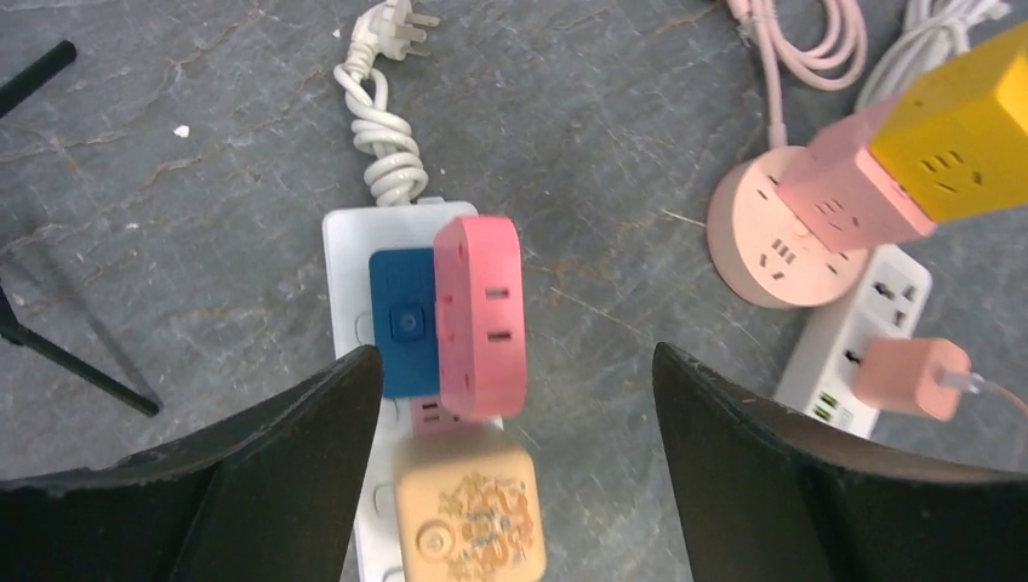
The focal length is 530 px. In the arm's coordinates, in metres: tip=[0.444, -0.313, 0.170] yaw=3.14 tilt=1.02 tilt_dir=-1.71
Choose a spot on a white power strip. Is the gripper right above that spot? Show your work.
White power strip: pixel (875, 312)
Where the gripper would land: (506, 358)
Error right in the picture: about 0.259 m
Error up in the picture: about 0.026 m
Picture right, in the arm's axes = (cos(yaw), sin(yaw)) = (cos(3.14), sin(3.14)) = (-1.000, 0.002)
Picture up, in the arm's axes = (-sin(yaw), cos(yaw)) = (-0.002, -1.000)
Move = error right * picture right + error up * picture up = 0.259 * (-1.000, 0.002) + 0.026 * (-0.002, -1.000) = (-0.259, -0.025) m
New position = tip + move = (0.444, -0.313) + (-0.259, -0.025) = (0.185, -0.338) m
Distance to move = sqrt((-0.259)^2 + (-0.025)^2) = 0.260 m
Lined up (within 0.02 m)? 0.260 >= 0.02, so no
